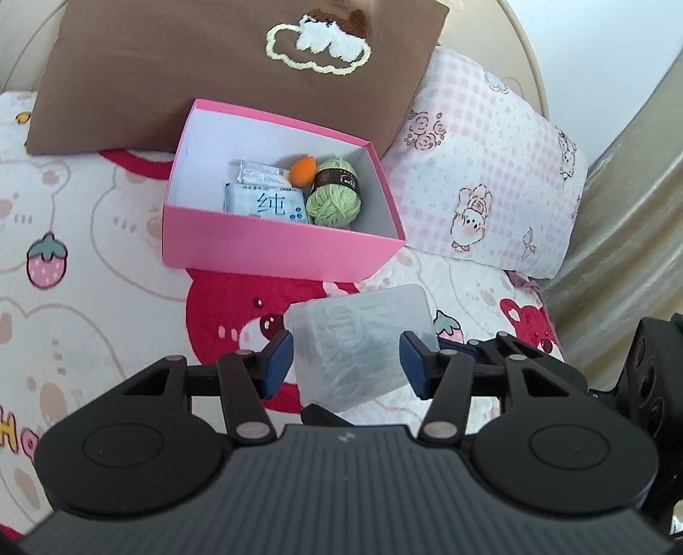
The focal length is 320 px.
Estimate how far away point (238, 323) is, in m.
0.345
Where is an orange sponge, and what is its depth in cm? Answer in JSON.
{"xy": [304, 171], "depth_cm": 46.9}
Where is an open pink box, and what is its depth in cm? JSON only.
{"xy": [273, 252], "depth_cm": 35.9}
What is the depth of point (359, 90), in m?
0.436
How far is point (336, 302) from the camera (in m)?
0.157
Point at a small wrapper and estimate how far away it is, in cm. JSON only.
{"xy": [258, 173], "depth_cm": 46.0}
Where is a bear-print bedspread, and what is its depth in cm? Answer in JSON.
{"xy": [86, 256], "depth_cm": 28.5}
